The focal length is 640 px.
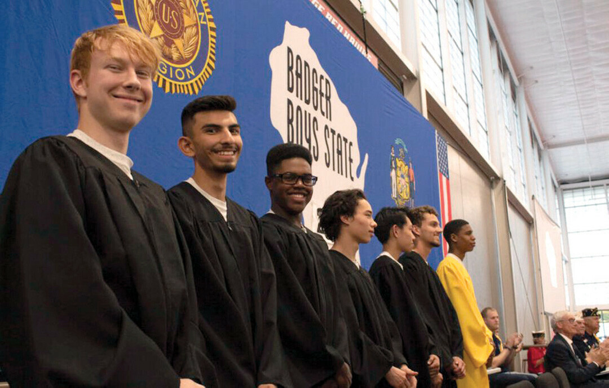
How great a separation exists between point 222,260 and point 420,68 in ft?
23.1

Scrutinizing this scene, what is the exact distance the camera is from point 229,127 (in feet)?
8.24

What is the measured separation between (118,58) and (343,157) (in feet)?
11.4

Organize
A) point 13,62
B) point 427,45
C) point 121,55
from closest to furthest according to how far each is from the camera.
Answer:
point 121,55, point 13,62, point 427,45

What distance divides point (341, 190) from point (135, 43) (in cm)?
192

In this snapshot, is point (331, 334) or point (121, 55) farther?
point (331, 334)

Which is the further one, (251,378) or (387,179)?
(387,179)

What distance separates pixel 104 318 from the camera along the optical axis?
5.01 feet

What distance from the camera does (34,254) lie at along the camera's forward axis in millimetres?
1524

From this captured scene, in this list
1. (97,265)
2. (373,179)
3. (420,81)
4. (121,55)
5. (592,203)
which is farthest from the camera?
(592,203)

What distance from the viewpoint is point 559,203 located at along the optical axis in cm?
2681

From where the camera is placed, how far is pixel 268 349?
2250mm

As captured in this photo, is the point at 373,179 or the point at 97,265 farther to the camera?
the point at 373,179

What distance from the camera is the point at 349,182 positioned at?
5.30 meters

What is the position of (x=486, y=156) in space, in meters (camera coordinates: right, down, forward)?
(3.84, -0.79, 13.59)

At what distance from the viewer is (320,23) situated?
519cm

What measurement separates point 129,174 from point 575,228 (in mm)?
27174

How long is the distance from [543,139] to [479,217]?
11.7 m

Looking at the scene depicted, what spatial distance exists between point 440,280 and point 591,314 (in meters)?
5.46

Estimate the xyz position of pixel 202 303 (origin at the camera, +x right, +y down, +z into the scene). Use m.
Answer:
(-0.34, 0.37, 2.15)

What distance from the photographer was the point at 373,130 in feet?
19.7

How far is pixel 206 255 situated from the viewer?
218cm

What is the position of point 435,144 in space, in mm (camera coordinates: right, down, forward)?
(1577, -603, 7781)
